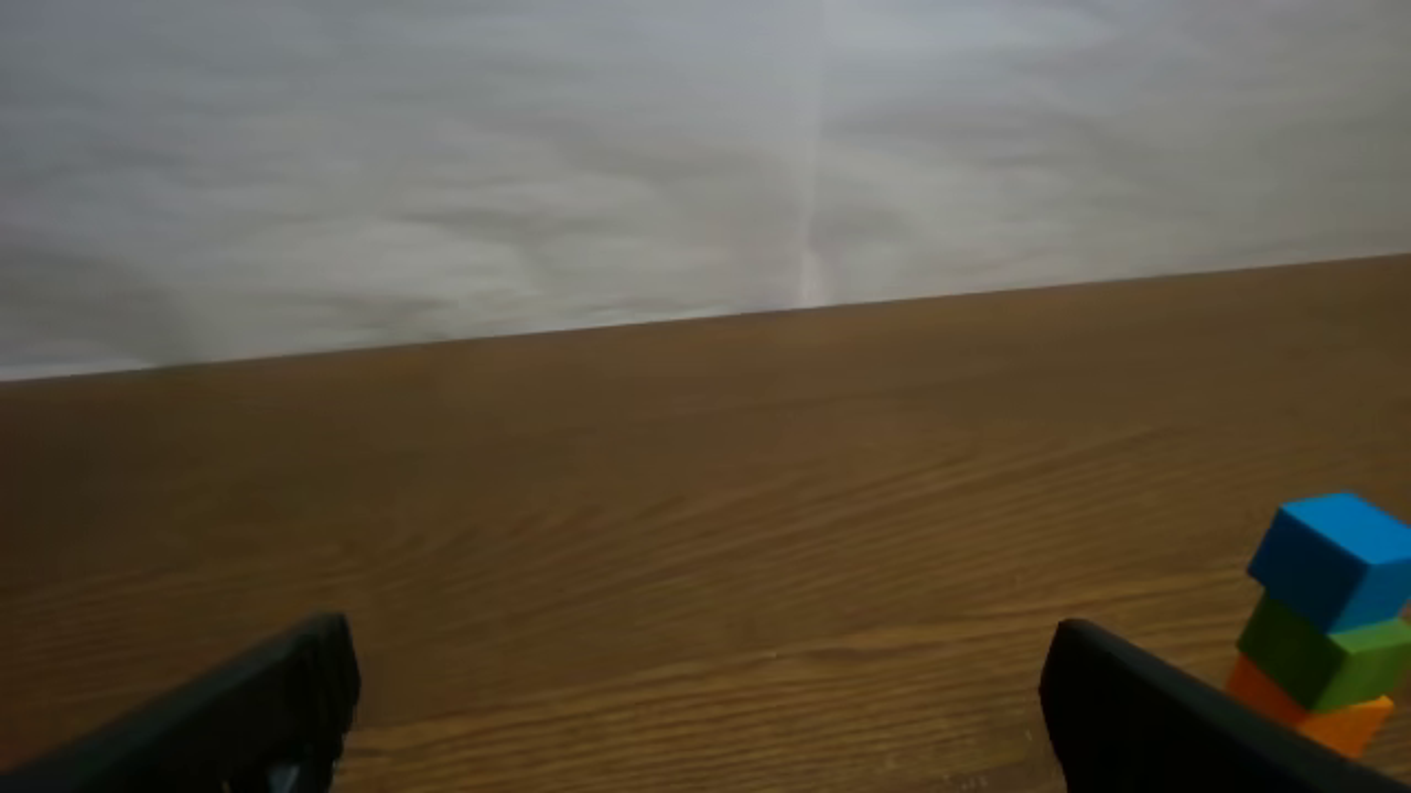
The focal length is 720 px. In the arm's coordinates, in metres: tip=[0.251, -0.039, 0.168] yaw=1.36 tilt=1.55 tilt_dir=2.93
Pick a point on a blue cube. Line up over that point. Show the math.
Blue cube: at (1330, 565)
Where the gripper would land: below the image
Offset right in the image ≈ 0.178 m
Offset up in the image ≈ 0.101 m
Image right, in the arm's axes = (cos(yaw), sin(yaw)) = (cos(1.36), sin(1.36)) = (0.209, 0.978)
Image up, in the arm's axes = (-sin(yaw), cos(yaw)) = (-0.978, 0.209)
Move = offset right × image right + offset up × image up = 0.178 × (0.209, 0.978) + 0.101 × (-0.978, 0.209) = (-0.062, 0.195) m
Goal = tip + move = (0.251, -0.039) + (-0.062, 0.195) = (0.189, 0.156) m
Distance to move = √((-0.062)² + 0.195²) = 0.205 m
Lined up before moving (within 0.02 m)? 0.205 ≥ 0.02, so no
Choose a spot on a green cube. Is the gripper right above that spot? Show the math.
Green cube: at (1334, 670)
Where the gripper would land: below the image
Offset right in the image ≈ 0.182 m
Offset up in the image ≈ 0.088 m
Image right, in the arm's axes = (cos(yaw), sin(yaw)) = (cos(1.36), sin(1.36)) = (0.209, 0.978)
Image up, in the arm's axes = (-sin(yaw), cos(yaw)) = (-0.978, 0.209)
Move = offset right × image right + offset up × image up = 0.182 × (0.209, 0.978) + 0.088 × (-0.978, 0.209) = (-0.048, 0.196) m
Goal = tip + move = (0.251, -0.039) + (-0.048, 0.196) = (0.203, 0.157) m
Distance to move = √((-0.048)² + 0.196²) = 0.202 m
Lined up (within 0.02 m)? 0.202 ≥ 0.02, so no
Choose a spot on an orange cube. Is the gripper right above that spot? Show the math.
Orange cube: at (1345, 728)
Where the gripper would land: below the image
Offset right in the image ≈ 0.196 m
Offset up in the image ≈ 0.090 m
Image right, in the arm's axes = (cos(yaw), sin(yaw)) = (cos(1.36), sin(1.36)) = (0.209, 0.978)
Image up, in the arm's axes = (-sin(yaw), cos(yaw)) = (-0.978, 0.209)
Move = offset right × image right + offset up × image up = 0.196 × (0.209, 0.978) + 0.090 × (-0.978, 0.209) = (-0.047, 0.210) m
Goal = tip + move = (0.251, -0.039) + (-0.047, 0.210) = (0.204, 0.171) m
Distance to move = √((-0.047)² + 0.210²) = 0.215 m
Lined up (within 0.02 m)? 0.215 ≥ 0.02, so no
